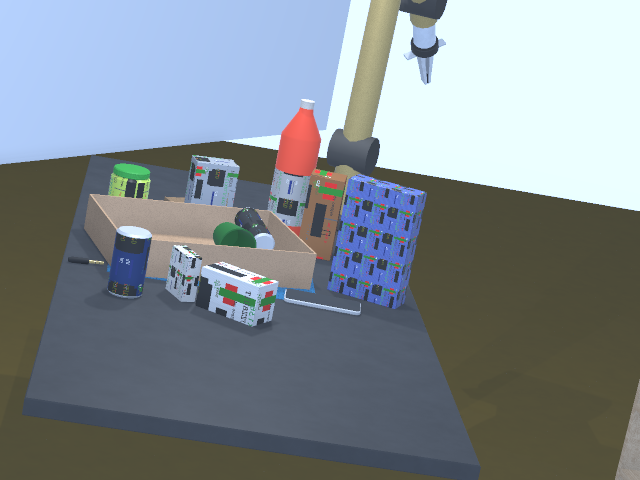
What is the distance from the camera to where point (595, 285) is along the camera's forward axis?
6759 mm

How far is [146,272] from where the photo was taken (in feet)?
10.96

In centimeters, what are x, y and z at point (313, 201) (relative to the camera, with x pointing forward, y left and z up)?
(367.4, 1.4, 8.2)

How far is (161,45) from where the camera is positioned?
7.46m

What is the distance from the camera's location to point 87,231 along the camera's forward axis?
11.682ft

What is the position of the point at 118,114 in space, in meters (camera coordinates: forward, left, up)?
(7.362, 0.856, 0.533)

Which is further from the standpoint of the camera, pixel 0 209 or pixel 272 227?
pixel 0 209

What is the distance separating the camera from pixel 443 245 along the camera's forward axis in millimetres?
6921

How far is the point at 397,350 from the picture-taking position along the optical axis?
3197mm

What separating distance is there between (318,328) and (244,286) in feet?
0.56

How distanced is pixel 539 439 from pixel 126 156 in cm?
298.0

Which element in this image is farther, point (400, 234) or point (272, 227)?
point (272, 227)

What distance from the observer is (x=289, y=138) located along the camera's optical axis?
12.224ft

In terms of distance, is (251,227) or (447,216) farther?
(447,216)

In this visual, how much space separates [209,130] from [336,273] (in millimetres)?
4527

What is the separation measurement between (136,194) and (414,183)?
171.61 inches

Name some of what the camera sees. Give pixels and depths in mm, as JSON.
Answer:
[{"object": "can", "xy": [129, 262], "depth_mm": 3173}, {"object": "box", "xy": [183, 273], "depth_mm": 3229}]

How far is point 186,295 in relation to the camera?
3.24 m
